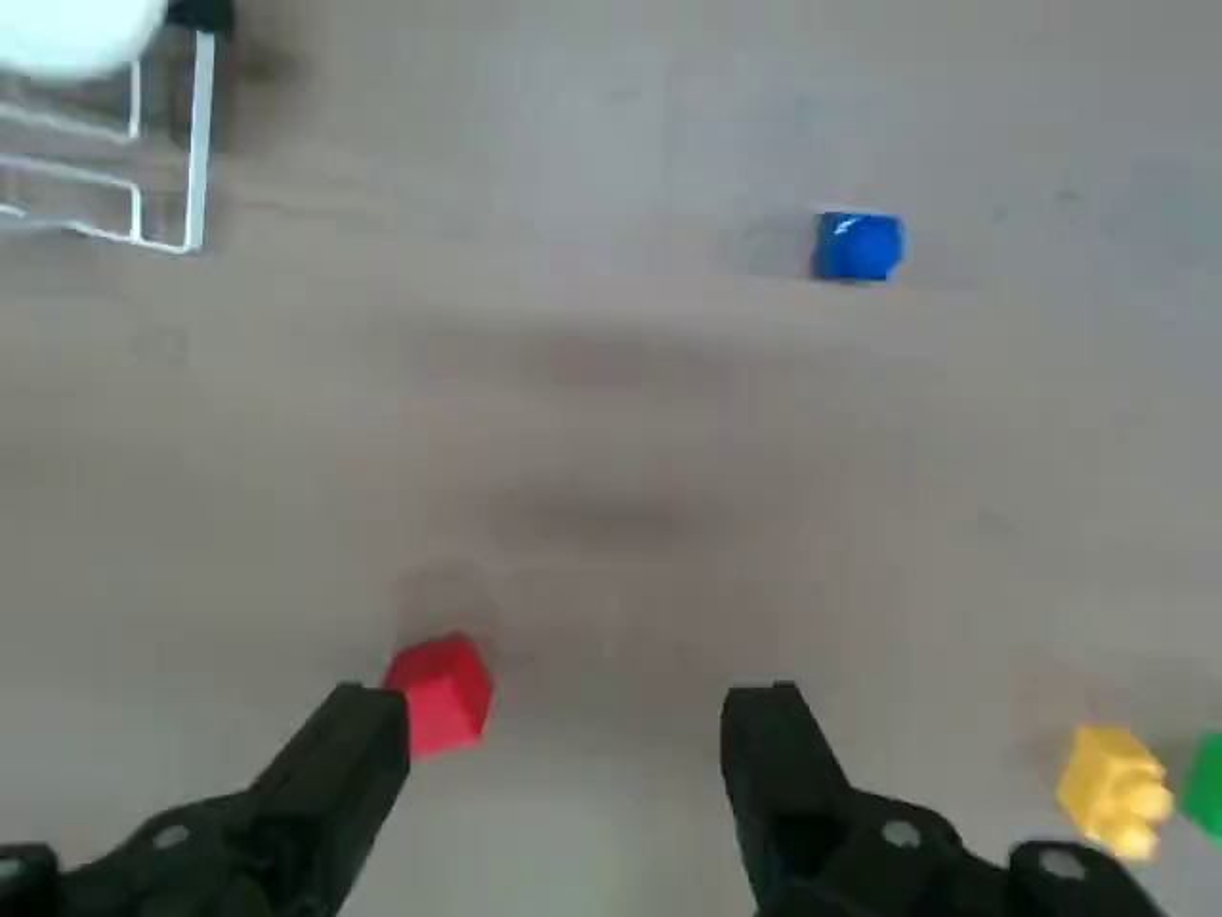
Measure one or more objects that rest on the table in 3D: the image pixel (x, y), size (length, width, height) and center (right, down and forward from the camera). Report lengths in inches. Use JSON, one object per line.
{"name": "blue block", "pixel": [848, 245], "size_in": [1.3, 1.1, 2.0], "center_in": [4.9, -4.3, 14.8]}
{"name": "red block", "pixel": [447, 688], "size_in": [2.2, 1.9, 2.2], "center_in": [-4.2, 5.5, 17.7]}

